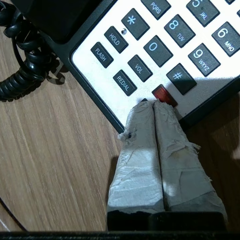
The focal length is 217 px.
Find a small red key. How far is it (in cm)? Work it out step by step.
Location: (165, 95)
Edges: (156, 88), (171, 105)
Apparent size = √((171 - 156)² + (105 - 88)²) = 23 px
Real size ≈ 1.3 cm
Distance = focal length × real size / apparent size = 217 × 1.3 / 23 = 12.3 cm
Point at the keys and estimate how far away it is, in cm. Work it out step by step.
Location: (180, 32)
Edges: (170, 20), (188, 41)
Apparent size = √((188 - 170)² + (41 - 20)²) = 28 px
Real size ≈ 1.5 cm
Distance = focal length × real size / apparent size = 217 × 1.5 / 28 = 11.6 cm
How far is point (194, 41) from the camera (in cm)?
11.3
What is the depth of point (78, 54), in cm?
13.5
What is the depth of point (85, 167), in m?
0.18
